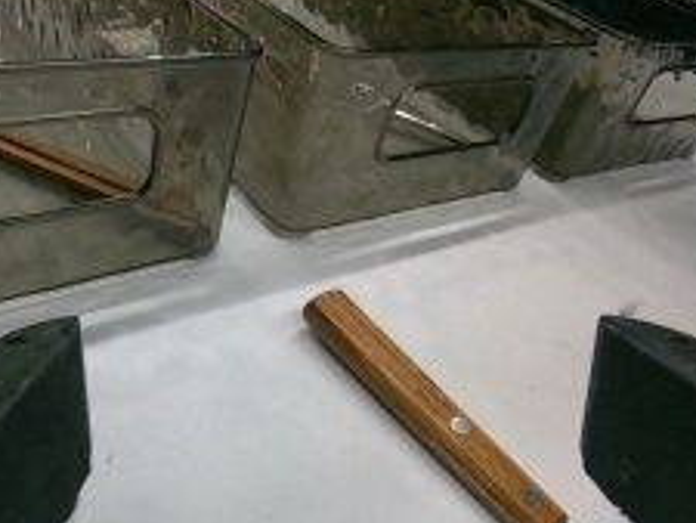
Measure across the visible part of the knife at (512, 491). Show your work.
True span ~ 1.3 cm
Edges: (491, 513), (526, 478)
Apparent span = sqrt((526 - 491)**2 + (513 - 478)**2) = 49 px
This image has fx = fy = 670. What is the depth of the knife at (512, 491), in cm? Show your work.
Depth = focal length * true span / apparent span = 670 * 1.3 / 49 = 17.8 cm
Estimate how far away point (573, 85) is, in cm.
32.8
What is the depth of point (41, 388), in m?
0.08
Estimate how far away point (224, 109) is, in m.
0.20
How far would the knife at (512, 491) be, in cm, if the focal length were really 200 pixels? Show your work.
Depth = focal length * true span / apparent span = 200 * 1.3 / 49 = 5.3 cm
